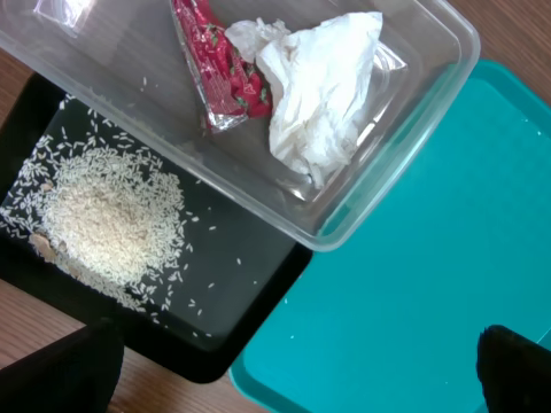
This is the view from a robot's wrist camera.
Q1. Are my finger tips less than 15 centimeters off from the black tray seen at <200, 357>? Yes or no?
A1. No

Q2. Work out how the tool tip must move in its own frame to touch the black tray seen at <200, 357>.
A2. Left: 10.6 centimeters, down: 23.9 centimeters, forward: 20.9 centimeters

